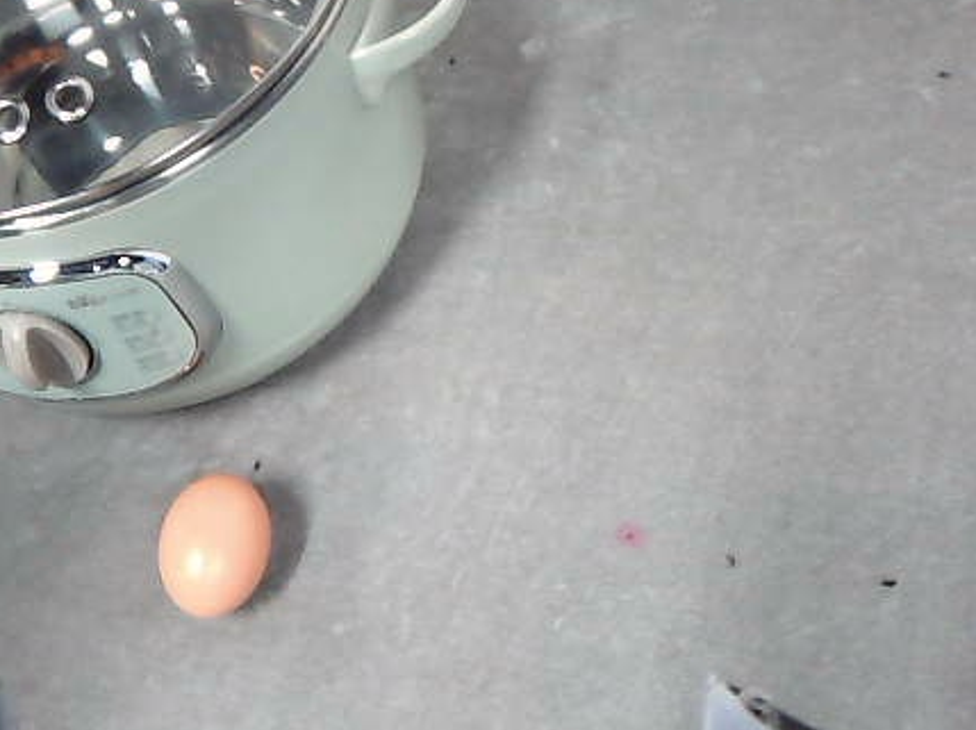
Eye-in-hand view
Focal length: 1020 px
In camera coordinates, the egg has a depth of 0.385 meters.
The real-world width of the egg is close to 0.044 meters.
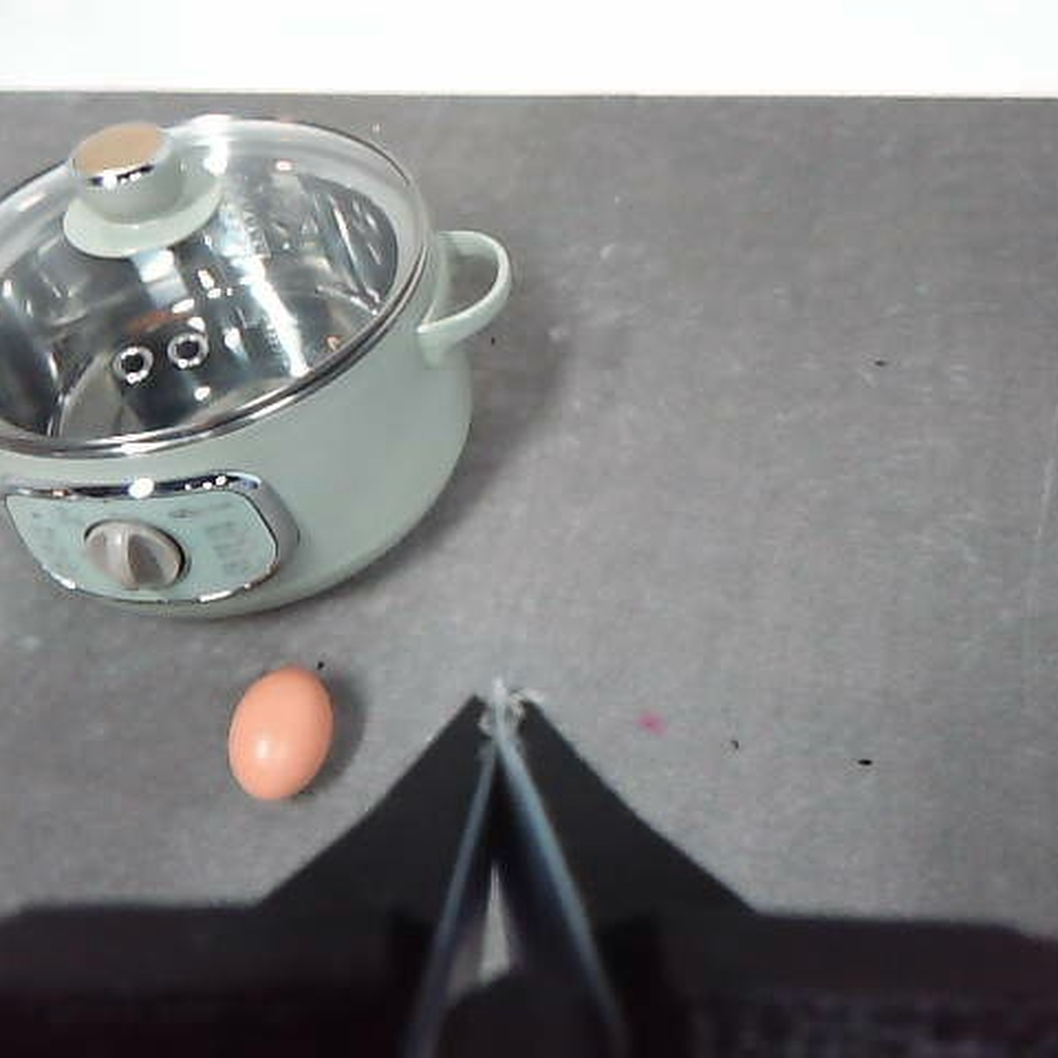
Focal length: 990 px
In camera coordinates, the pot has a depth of 0.406 meters.
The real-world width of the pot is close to 0.225 meters.
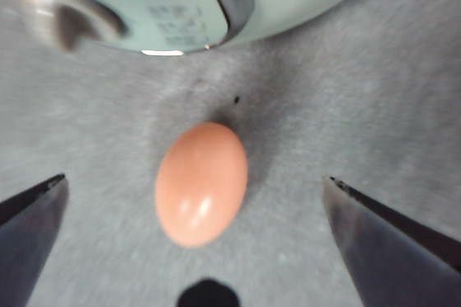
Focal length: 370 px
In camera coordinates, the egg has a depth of 0.168 meters.
